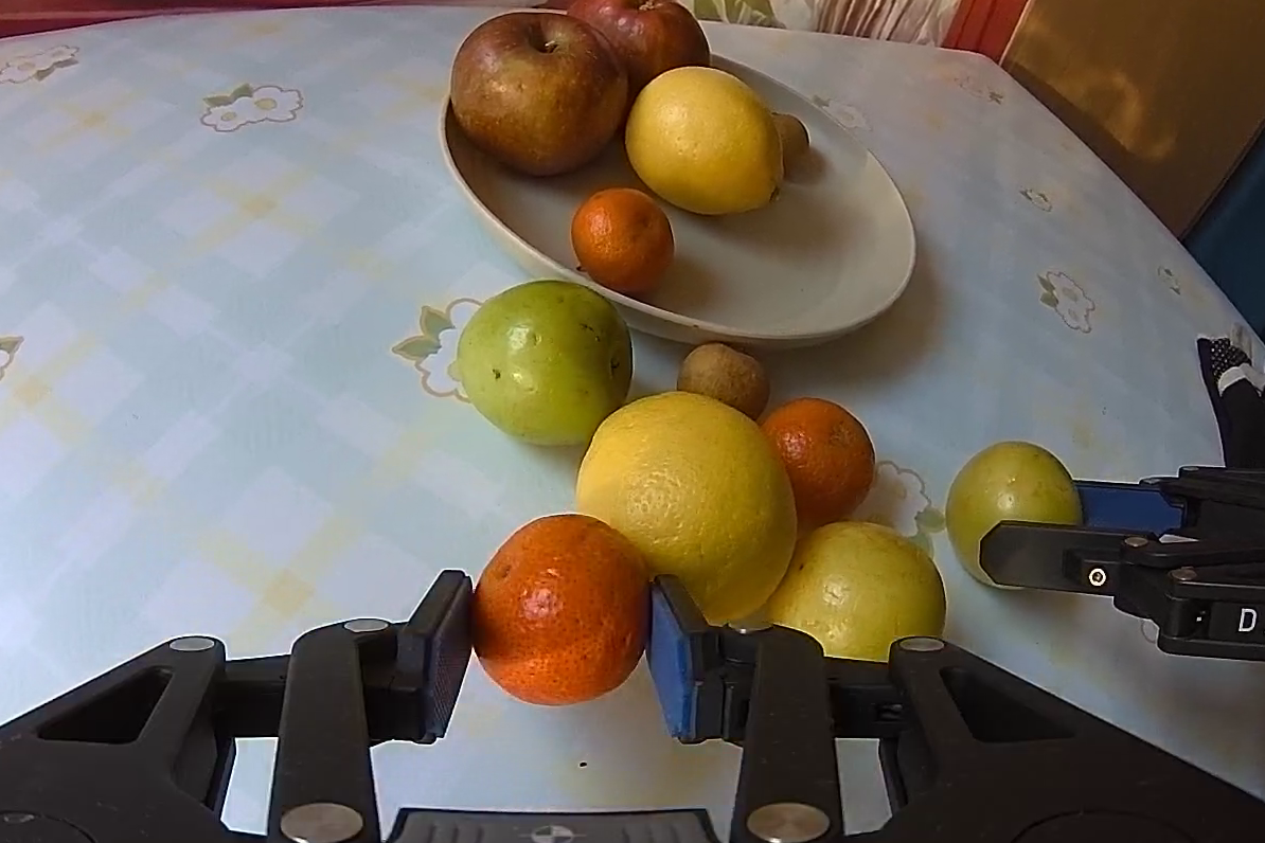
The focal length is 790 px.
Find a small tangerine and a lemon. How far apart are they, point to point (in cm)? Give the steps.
Small tangerine: at (558, 611), depth ≈ 12.7 cm
Lemon: at (701, 141), depth ≈ 24.9 cm
Difference across the image ≈ 13.0 cm
Depth difference = 24.9 - 12.7 = 12.2 cm
Total distance = √(difference across the image² + depth difference²) = √(13.0² + 12.2²) = 17.8 cm
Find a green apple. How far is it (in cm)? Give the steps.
Position in the image: (544, 361)
Edge pixels: (491, 421), (602, 299)
Size in the image = √((602 - 491)² + (421 - 299)²) = 165 px
Physical size ≈ 4.2 cm
Depth = focal length · physical size / size in the image = 790 · 4.2 / 165 = 20.1 cm
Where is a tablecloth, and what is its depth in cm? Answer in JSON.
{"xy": [93, 344], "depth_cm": 20.3}
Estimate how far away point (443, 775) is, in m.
0.157
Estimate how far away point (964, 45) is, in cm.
59.6
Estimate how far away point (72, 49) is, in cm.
29.5
